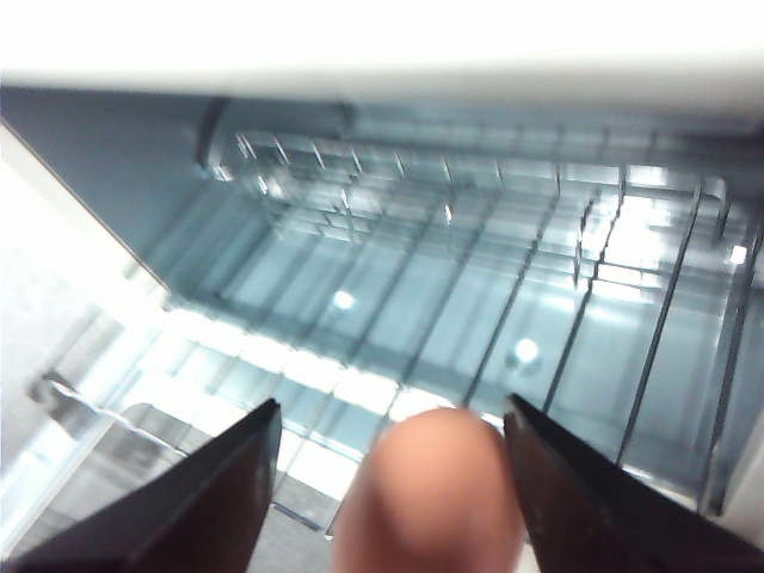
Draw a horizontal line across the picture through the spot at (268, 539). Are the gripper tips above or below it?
The gripper tips appear above the spot at (268, 539) in the picture.

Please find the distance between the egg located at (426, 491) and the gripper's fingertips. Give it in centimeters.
1.9 cm in a straight line.

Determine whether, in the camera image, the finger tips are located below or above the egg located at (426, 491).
The finger tips appear above the egg located at (426, 491) in the camera image.

